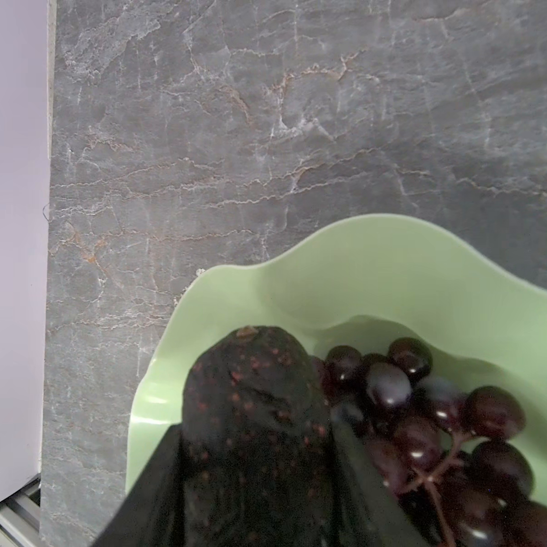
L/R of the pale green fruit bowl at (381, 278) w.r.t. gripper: Right
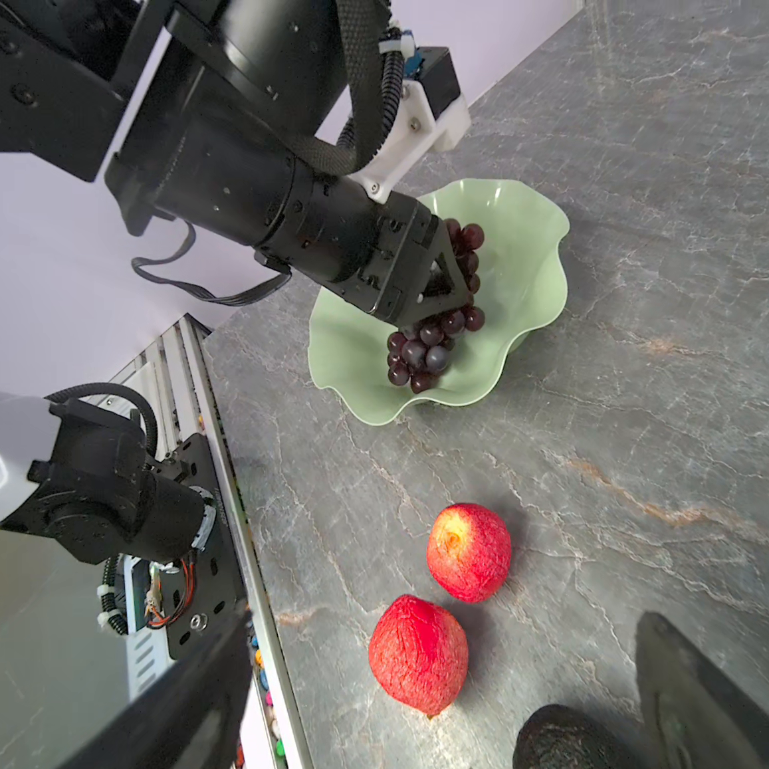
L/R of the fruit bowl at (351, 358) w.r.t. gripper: Left
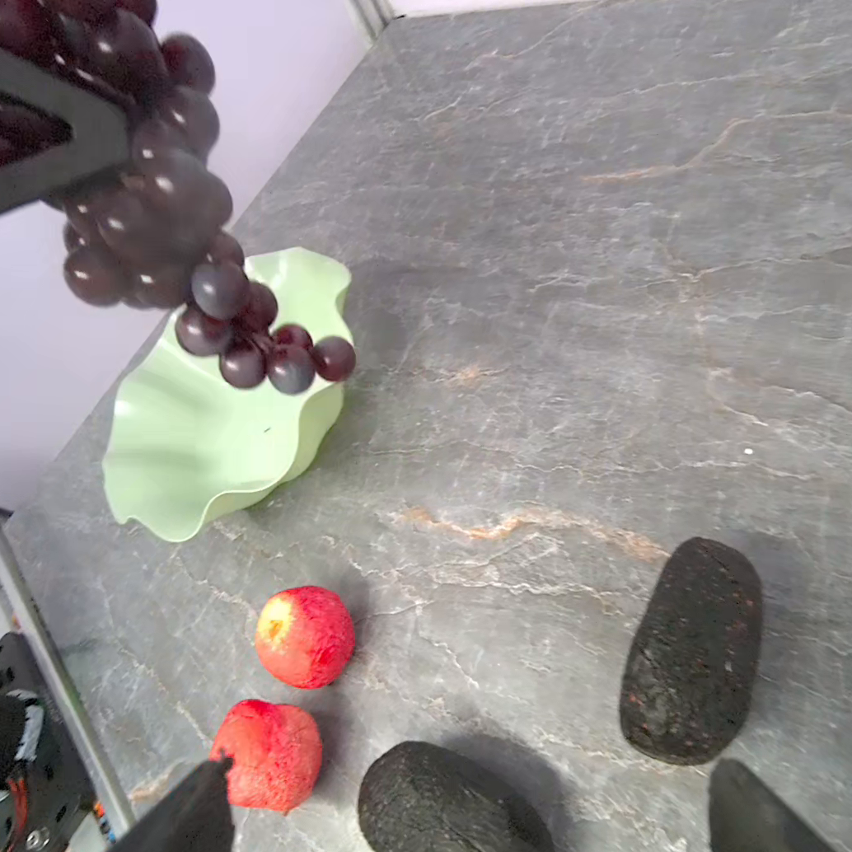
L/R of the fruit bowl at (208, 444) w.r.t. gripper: Left
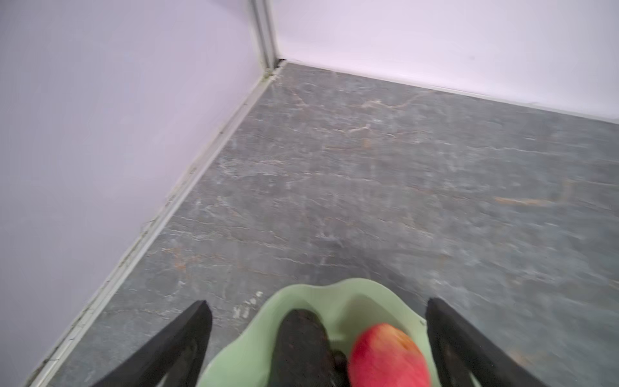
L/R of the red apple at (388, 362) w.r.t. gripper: Right
